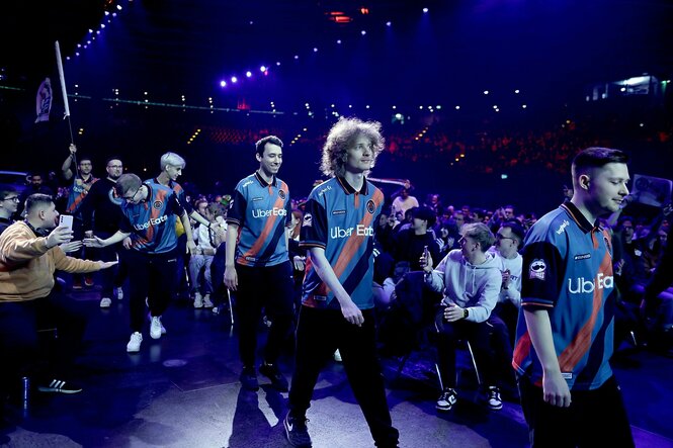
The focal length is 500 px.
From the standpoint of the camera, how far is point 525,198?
1925 cm

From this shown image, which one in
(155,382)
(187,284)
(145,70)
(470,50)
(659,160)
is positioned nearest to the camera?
(155,382)

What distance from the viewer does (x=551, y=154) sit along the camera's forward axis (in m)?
19.1

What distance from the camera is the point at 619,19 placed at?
57.6ft

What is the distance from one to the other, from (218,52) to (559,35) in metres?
15.8

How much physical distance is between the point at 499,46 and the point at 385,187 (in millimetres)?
7786

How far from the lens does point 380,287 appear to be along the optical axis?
5.71m

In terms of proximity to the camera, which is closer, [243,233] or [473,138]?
[243,233]

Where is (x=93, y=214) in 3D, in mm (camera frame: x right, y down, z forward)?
(-3882, -146, 7922)

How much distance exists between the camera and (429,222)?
618 cm

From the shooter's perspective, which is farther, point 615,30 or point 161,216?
point 615,30

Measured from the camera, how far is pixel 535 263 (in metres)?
2.02

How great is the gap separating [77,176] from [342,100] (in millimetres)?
19677

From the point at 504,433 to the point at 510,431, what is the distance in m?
0.08

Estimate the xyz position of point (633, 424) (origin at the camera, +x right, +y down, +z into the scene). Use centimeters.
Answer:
(243, 164, 406)

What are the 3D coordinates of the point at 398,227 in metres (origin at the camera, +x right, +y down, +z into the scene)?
(1.06, 0.05, 8.50)

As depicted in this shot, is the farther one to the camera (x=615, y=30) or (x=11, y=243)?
(x=615, y=30)

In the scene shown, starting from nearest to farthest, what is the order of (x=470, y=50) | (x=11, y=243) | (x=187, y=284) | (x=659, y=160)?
(x=11, y=243) < (x=187, y=284) < (x=659, y=160) < (x=470, y=50)

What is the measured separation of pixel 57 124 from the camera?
75.7 feet

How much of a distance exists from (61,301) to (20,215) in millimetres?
5708

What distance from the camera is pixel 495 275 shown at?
4.32 meters

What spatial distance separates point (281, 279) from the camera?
170 inches

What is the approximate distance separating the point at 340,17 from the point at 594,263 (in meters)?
21.2
